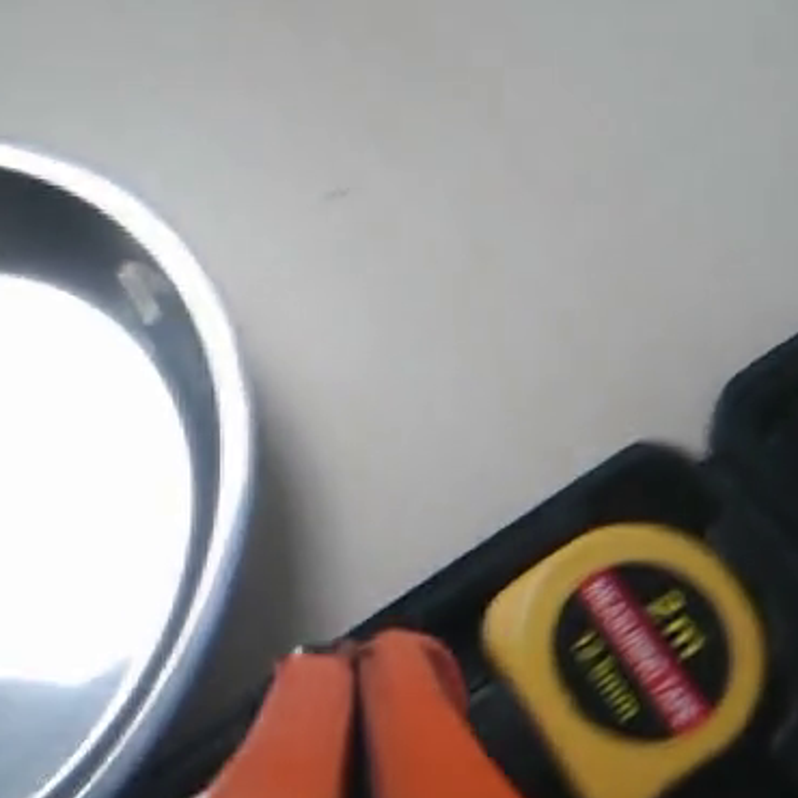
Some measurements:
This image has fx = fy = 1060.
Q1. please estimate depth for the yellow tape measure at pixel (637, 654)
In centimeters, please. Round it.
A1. Maybe 25 cm.

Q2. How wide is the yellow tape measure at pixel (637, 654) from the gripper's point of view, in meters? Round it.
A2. Looks like 0.06 m.

